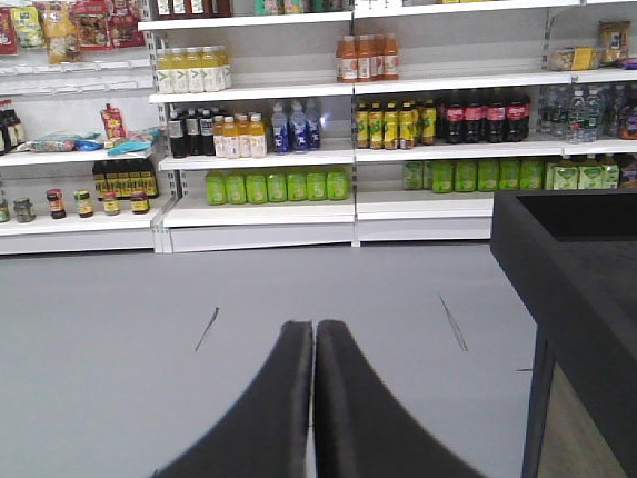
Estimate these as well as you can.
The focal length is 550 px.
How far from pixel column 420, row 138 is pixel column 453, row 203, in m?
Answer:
About 0.33m
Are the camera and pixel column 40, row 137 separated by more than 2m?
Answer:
Yes
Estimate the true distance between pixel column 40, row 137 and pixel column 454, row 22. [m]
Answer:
About 2.07m
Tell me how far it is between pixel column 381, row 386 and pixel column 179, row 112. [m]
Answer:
About 2.56m
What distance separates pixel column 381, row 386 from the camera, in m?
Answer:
About 0.09m
